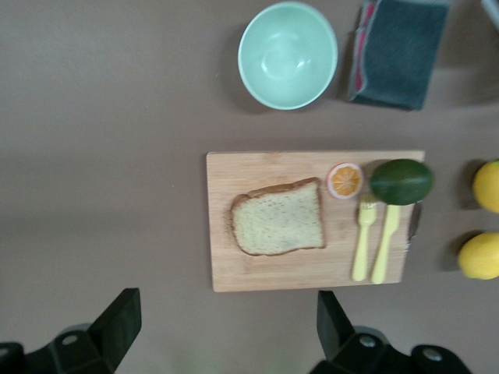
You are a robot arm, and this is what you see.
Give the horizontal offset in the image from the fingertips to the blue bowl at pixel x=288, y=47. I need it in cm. 6.2 right
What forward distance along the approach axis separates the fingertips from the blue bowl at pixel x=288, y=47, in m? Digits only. 0.253
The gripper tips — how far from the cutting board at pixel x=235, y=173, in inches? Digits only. 11.6
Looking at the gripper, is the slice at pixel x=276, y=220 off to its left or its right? right
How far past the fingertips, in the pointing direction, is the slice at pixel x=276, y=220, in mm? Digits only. 307
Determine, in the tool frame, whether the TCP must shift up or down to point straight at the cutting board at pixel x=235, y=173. up
